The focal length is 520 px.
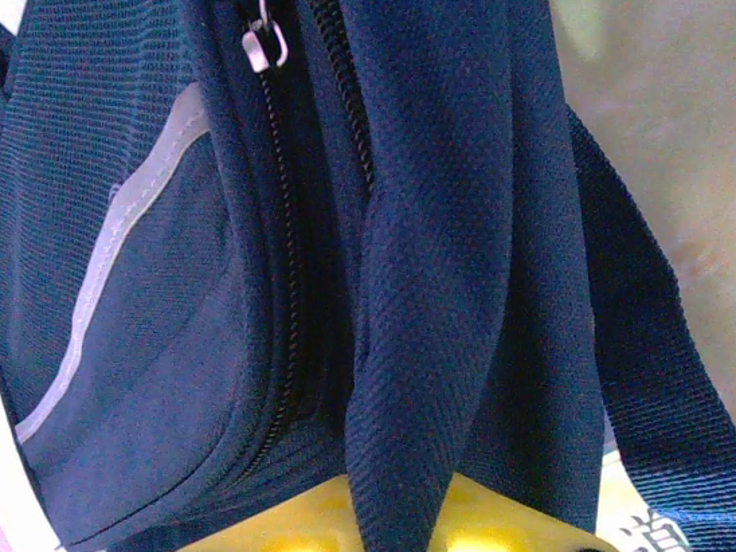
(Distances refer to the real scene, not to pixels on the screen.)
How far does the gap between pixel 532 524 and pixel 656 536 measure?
9.4 cm

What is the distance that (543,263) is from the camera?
0.321ft

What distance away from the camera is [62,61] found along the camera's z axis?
0.572ft

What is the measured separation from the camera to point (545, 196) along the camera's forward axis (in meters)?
0.10

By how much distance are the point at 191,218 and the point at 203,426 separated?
62 mm

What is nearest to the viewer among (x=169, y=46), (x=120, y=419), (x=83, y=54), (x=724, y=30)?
(x=724, y=30)

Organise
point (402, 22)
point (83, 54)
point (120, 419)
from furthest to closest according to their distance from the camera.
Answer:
1. point (120, 419)
2. point (83, 54)
3. point (402, 22)

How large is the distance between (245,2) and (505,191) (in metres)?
0.08

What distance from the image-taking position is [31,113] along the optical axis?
19.2cm

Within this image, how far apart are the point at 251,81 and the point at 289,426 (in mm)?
88

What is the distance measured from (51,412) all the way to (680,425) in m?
0.25

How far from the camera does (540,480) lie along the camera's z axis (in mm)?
109

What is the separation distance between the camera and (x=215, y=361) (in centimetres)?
15.2

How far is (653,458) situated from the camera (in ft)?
0.41

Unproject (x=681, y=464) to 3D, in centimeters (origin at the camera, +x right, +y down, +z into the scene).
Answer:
(7.6, 4.6, 12.2)

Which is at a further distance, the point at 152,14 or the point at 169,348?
the point at 169,348

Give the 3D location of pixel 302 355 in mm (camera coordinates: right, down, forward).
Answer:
(-16, 20, 132)

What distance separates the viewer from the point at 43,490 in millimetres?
261

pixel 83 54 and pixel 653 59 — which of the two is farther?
pixel 83 54

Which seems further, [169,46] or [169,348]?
[169,348]

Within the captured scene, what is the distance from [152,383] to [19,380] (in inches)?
4.60

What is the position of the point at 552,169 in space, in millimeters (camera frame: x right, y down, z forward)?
(34, -20, 97)

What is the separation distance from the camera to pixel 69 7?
16.3 centimetres
